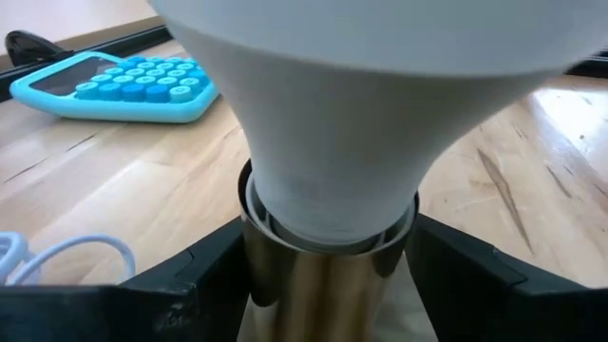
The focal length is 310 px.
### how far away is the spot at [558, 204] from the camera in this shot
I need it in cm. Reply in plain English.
The spot at [558, 204] sits 17.9 cm from the camera.

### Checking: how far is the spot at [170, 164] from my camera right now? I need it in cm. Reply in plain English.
The distance between the lens and the spot at [170, 164] is 20.6 cm.

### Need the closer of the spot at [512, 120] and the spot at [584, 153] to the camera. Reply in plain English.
Measured from the camera, the closer of the spot at [512, 120] and the spot at [584, 153] is the spot at [584, 153].

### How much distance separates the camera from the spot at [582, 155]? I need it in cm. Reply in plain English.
From where the picture was taken, the spot at [582, 155] is about 22.5 cm away.

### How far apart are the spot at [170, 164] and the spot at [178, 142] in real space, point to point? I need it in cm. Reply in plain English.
As the crow flies, the spot at [170, 164] to the spot at [178, 142] is 3.0 cm.

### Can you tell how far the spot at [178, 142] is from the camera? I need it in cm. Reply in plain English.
The estimated depth of the spot at [178, 142] from the camera is 23.0 cm.

